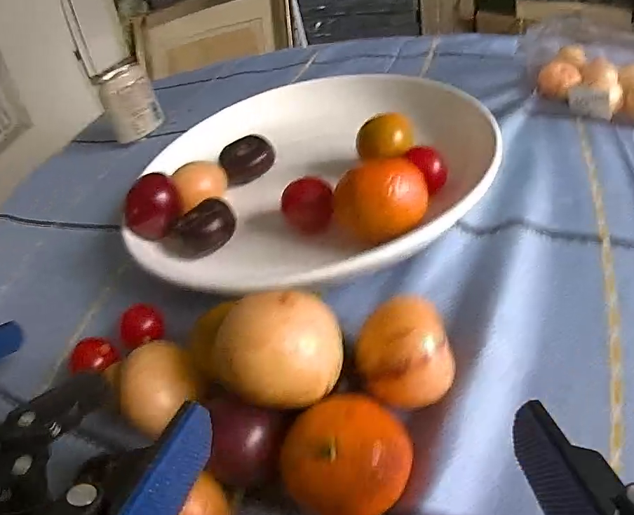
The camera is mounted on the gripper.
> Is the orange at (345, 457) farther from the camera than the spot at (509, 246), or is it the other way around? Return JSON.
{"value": "spot at (509, 246)"}
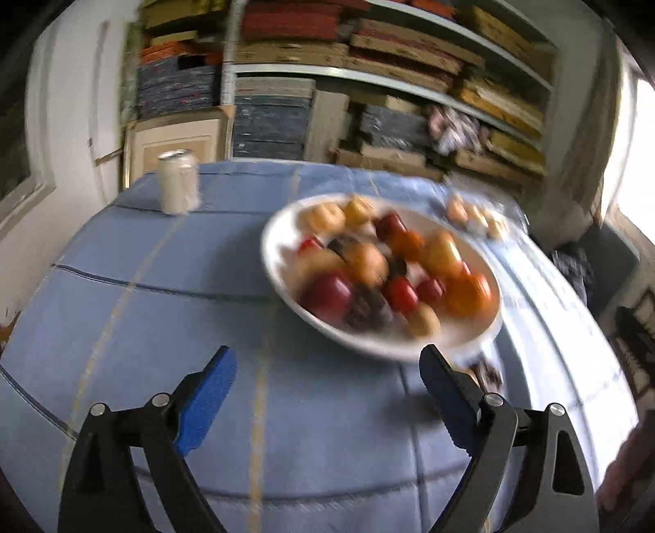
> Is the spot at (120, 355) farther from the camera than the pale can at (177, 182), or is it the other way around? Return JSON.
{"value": "pale can at (177, 182)"}
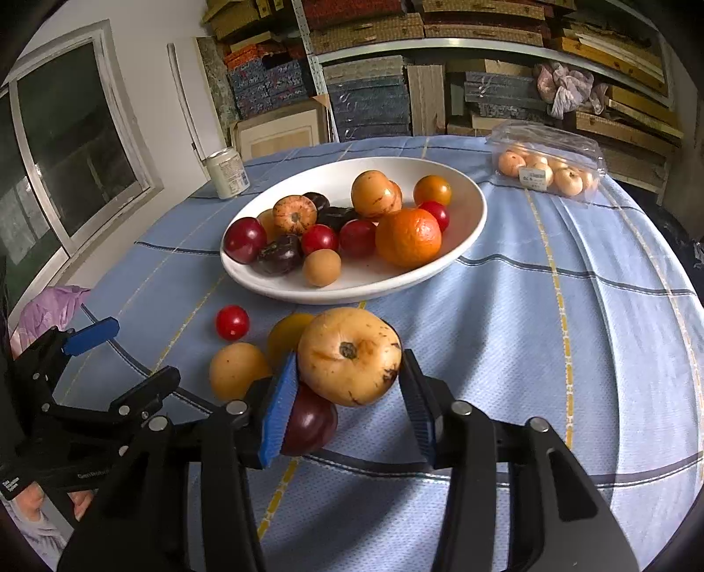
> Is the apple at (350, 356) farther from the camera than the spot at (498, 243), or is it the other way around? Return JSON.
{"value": "spot at (498, 243)"}
